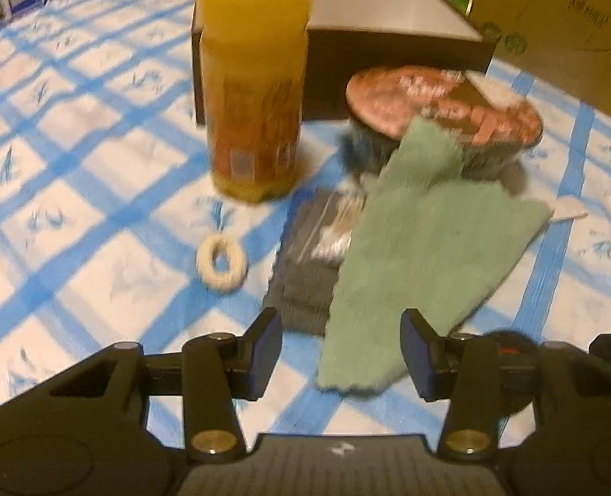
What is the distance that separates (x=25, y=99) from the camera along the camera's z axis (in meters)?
0.477

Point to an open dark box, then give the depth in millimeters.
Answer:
(400, 36), 405 millimeters

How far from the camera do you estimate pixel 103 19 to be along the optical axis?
0.641 meters

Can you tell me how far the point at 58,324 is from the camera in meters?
0.298

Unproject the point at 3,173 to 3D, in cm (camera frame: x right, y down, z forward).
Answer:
(-33.6, -7.3, 38.8)

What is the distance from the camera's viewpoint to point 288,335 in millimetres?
318

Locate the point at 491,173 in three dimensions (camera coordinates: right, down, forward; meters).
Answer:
(0.187, -0.073, 0.403)

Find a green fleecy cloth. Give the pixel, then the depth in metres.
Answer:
(411, 251), 0.328 metres

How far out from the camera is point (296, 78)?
1.051ft

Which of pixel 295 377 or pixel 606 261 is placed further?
pixel 606 261

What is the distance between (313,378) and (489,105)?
12.27 inches

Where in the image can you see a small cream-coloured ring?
[220,262]

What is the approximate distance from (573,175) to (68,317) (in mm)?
566

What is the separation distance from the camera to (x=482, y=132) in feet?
1.171

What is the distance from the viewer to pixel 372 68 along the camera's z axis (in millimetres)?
427

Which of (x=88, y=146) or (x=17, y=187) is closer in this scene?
(x=17, y=187)

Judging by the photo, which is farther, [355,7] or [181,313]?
[355,7]

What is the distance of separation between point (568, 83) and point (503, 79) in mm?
130

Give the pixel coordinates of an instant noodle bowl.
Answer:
[445, 117]

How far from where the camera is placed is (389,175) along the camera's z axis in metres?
0.326

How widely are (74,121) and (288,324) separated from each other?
359 mm

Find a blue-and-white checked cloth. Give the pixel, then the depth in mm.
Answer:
(62, 169), 401 mm
